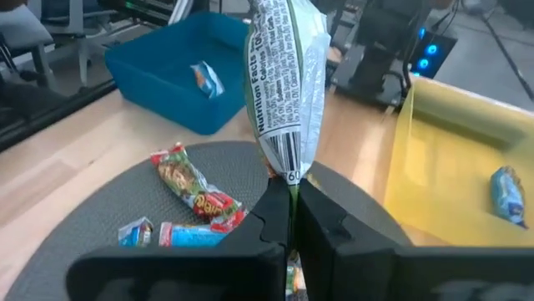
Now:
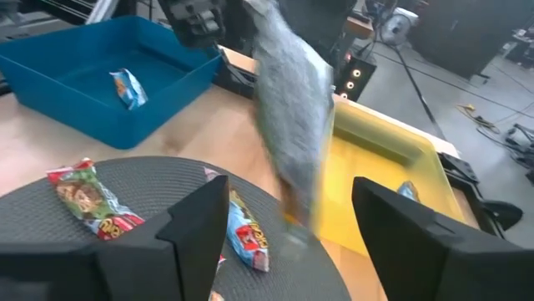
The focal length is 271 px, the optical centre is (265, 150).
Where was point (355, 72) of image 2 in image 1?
[431, 48]
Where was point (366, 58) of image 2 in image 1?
[444, 31]
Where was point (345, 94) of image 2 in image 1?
[417, 73]
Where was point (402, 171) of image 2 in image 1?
[498, 156]
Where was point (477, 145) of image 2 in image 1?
out of view
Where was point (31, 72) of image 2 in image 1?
[133, 70]
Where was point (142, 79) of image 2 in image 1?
[217, 70]
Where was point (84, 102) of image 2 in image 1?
[175, 93]
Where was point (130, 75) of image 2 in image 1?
[208, 67]
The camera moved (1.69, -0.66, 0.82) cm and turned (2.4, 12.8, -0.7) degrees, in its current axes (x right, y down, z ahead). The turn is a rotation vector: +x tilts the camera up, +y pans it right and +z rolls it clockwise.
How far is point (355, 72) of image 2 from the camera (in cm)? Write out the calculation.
Match in image 1: (431, 48)
Lens distortion: small
Without the rotation = (431, 48) rotated by (-2.4, -12.8, 0.7) degrees = (356, 72)
Shift in x = 356 - 355 = 1 px, too small to triangulate
Estimated depth ≈ 233.1 cm
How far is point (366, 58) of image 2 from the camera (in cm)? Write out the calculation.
Match in image 1: (444, 31)
Lens distortion: small
Without the rotation = (444, 31) rotated by (-2.4, -12.8, 0.7) degrees = (366, 58)
Shift in x = 366 - 366 = 0 px, too small to triangulate
Estimated depth ≈ 234.6 cm
